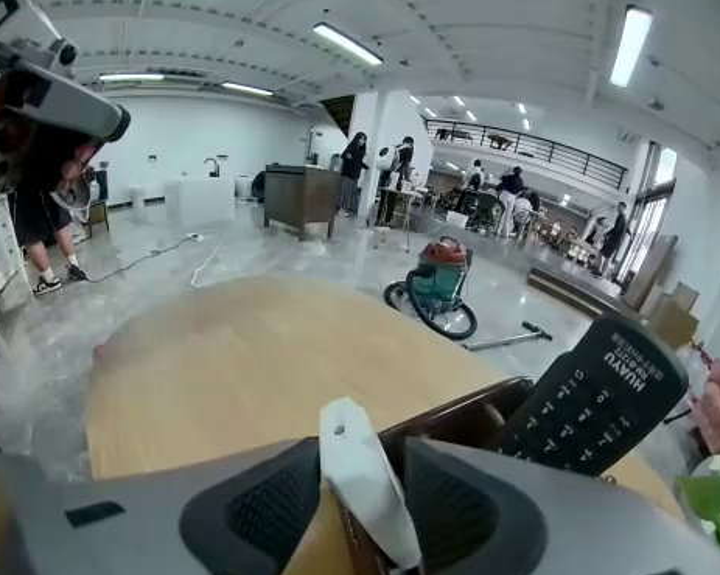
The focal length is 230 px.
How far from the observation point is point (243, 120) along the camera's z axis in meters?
4.863

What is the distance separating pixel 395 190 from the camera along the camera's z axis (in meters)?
2.481

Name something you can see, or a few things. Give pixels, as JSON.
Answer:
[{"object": "black remote", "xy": [599, 395]}]

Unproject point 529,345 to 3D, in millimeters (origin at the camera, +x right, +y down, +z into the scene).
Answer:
(1130, 355, 1335)

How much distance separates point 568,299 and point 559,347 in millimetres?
1593

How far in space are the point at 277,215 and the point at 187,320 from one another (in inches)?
98.89

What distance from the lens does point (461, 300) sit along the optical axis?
154.7cm

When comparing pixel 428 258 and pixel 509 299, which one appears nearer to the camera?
pixel 428 258

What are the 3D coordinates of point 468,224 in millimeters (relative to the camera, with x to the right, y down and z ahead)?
(2028, -1218, 4210)

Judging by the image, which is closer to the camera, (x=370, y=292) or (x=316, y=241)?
(x=370, y=292)

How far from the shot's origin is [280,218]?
2556mm

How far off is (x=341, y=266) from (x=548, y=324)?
188.1 centimetres

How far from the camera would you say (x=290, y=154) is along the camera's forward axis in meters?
6.047

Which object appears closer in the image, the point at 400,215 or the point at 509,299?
the point at 509,299

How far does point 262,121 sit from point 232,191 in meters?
3.688

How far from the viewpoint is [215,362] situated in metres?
0.263

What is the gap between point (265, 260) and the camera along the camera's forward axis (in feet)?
6.063

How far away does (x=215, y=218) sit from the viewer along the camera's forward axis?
2890mm
